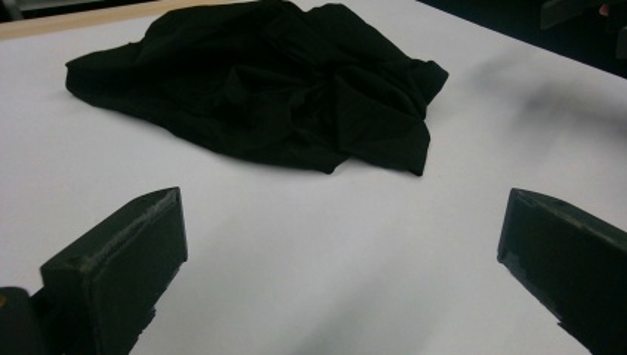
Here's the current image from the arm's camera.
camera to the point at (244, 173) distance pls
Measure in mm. approximately 229 millimetres
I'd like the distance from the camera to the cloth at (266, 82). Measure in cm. approximately 26.3 centimetres
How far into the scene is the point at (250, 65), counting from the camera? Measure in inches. approximately 11.0 inches
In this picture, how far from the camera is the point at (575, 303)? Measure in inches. approximately 2.7 inches
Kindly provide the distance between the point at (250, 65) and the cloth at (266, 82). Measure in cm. approximately 2.9 centimetres
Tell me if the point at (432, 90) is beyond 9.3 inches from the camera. yes
